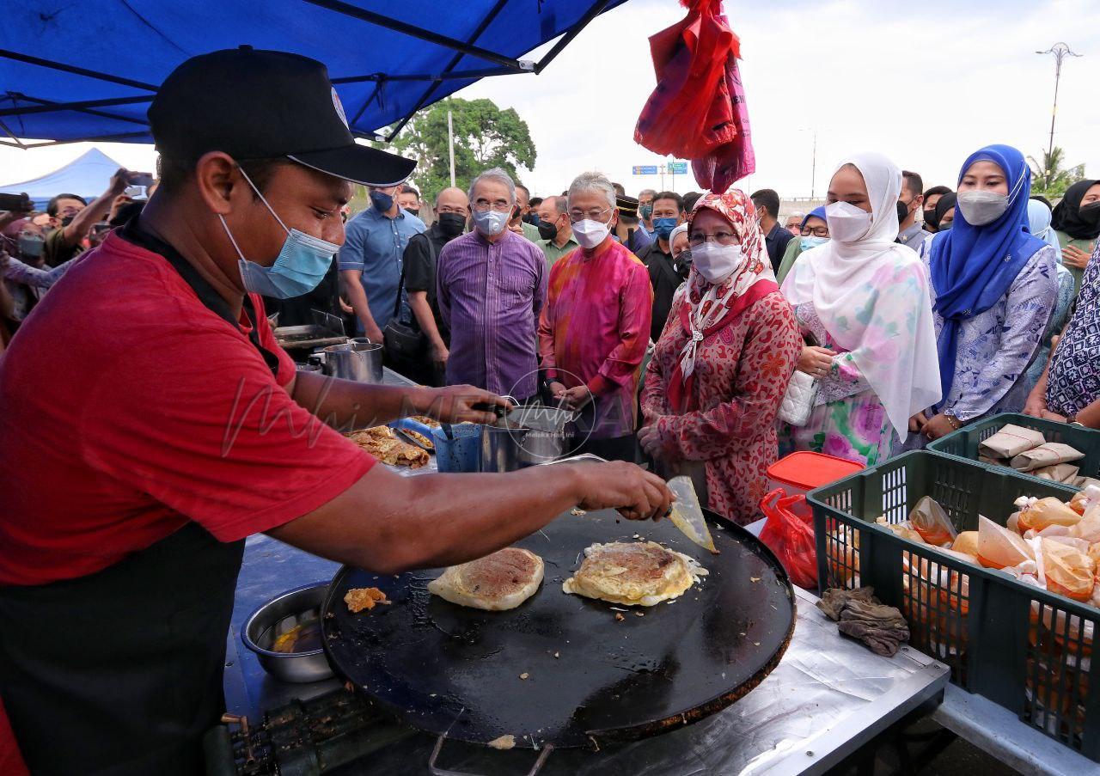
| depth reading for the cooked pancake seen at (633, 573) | 1.023 m. |
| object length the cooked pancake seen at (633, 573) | 0.202 m. |
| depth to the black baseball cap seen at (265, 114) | 0.756 m. |
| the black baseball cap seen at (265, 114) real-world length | 0.277 m. |
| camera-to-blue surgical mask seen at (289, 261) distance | 0.838 m. |
